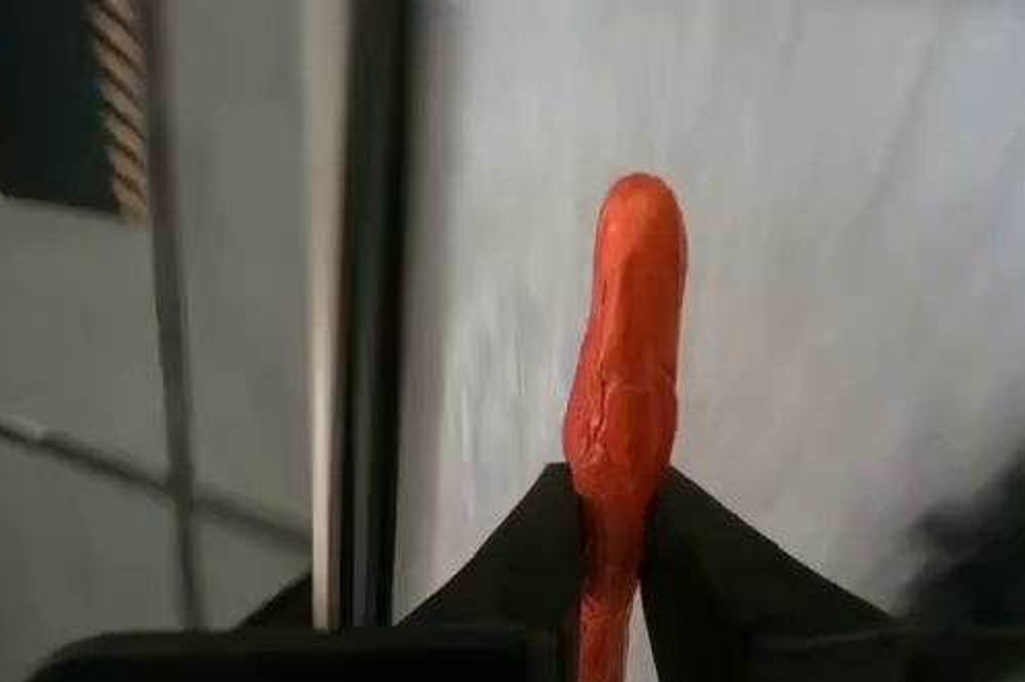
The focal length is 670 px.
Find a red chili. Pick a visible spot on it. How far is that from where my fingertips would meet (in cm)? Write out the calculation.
Where the fingertips would meet: pixel (610, 493), depth: about 11.0 cm
Red chili: pixel (619, 402), depth: about 8.5 cm
Forward = object depth - fingertip depth = 8.5 - 11.0 = -2.5 cm
Right of the fingertips: about -0.1 cm
Down from the fingertips: about -1.6 cm
Total distance = sqrt(forward^2 + right^2 + down^2) = sqrt((-2.5)^2 + (-0.1)^2 + (-1.6)^2) = 3.0 cm
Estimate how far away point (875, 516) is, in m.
0.191
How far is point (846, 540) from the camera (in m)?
0.196
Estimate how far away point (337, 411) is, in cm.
24.4
